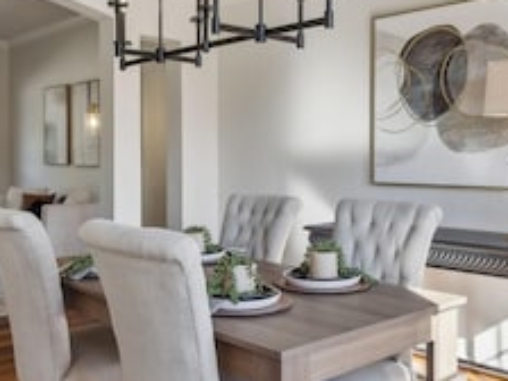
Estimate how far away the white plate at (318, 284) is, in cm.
227.1
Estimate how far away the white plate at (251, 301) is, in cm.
196.5
